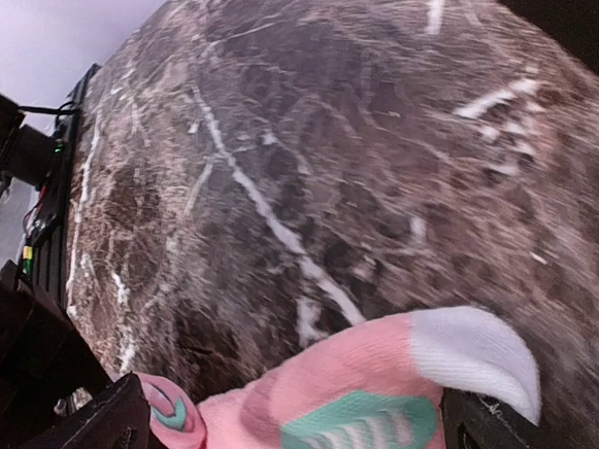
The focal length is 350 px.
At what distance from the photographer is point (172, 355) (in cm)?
16.6

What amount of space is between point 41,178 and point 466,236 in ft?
1.358

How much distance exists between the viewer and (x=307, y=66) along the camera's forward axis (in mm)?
189

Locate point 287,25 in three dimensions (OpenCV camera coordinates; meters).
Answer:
(-0.008, -0.137, 0.216)

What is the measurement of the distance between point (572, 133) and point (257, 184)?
14.5 centimetres

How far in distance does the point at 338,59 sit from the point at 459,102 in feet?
0.247

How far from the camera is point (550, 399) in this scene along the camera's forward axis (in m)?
0.083

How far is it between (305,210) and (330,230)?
0.016 meters

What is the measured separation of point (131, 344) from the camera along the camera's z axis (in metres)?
0.185

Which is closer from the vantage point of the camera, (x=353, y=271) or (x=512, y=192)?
(x=512, y=192)

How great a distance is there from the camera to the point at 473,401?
8.0 cm

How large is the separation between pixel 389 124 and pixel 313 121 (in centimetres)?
4.0

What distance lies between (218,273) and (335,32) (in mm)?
152

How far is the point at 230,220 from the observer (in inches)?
6.94

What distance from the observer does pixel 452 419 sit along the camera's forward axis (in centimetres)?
9.0

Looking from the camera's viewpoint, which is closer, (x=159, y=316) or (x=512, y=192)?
(x=512, y=192)

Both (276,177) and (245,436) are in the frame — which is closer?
(245,436)

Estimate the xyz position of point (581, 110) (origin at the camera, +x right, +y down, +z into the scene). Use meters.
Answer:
(0.112, -0.045, 0.104)

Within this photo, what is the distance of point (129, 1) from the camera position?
0.408 metres

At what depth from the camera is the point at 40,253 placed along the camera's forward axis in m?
0.311

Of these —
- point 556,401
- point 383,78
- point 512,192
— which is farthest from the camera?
point 383,78

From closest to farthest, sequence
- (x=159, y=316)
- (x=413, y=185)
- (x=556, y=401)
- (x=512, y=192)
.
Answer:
(x=556, y=401)
(x=512, y=192)
(x=413, y=185)
(x=159, y=316)

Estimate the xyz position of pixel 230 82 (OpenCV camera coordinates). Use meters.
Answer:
(-0.046, -0.095, 0.222)
